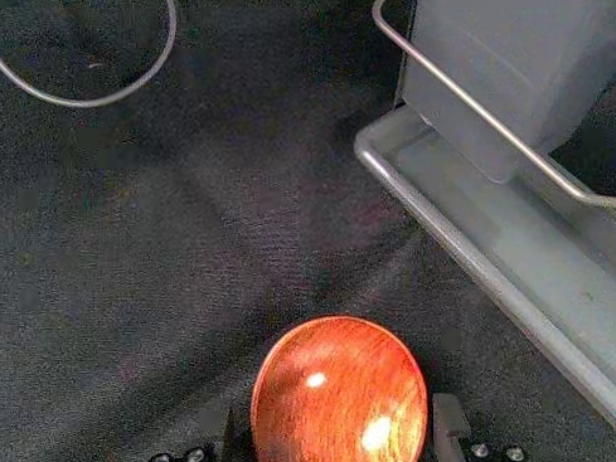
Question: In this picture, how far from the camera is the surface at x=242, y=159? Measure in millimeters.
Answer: 248

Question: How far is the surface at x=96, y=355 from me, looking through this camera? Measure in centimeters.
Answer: 20.6

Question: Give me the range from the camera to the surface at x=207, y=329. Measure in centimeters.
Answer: 21.0

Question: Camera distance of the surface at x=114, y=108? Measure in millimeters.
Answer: 265

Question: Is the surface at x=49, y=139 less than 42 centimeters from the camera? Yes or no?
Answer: Yes.

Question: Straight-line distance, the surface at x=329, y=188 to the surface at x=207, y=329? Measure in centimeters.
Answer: 8.7

